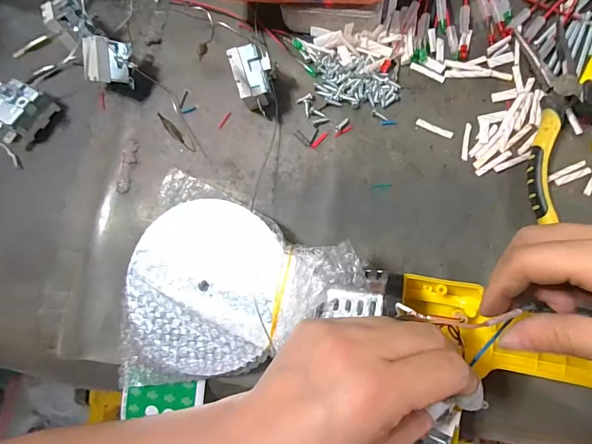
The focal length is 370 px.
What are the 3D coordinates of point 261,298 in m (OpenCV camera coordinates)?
(-0.022, 0.051, 0.246)

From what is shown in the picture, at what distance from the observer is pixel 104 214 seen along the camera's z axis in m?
0.29

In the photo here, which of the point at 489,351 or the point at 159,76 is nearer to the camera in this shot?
the point at 489,351

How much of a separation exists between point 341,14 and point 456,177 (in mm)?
143

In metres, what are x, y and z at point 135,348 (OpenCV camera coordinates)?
(-0.111, 0.090, 0.267)

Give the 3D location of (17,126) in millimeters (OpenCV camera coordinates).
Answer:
(-211, -73, 304)

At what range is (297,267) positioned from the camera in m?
0.24

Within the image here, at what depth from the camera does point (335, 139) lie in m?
0.28

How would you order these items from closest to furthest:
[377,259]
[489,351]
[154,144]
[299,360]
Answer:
[299,360] < [489,351] < [377,259] < [154,144]

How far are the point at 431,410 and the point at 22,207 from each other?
329 millimetres

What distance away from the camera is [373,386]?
0.489ft

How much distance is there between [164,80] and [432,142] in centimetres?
21.8

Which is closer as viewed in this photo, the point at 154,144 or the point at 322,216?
the point at 322,216

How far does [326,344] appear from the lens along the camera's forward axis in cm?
16.8

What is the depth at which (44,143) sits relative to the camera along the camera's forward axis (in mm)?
320

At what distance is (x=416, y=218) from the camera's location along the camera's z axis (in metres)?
0.26

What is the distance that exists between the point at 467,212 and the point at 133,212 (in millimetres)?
250

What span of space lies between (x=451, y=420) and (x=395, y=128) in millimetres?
200

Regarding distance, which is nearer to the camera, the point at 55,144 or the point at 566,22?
the point at 566,22

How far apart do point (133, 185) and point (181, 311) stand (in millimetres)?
110

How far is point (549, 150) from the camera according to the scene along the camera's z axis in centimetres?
24.0

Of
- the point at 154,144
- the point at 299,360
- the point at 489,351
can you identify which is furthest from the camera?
the point at 154,144

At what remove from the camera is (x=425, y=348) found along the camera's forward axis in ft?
0.54
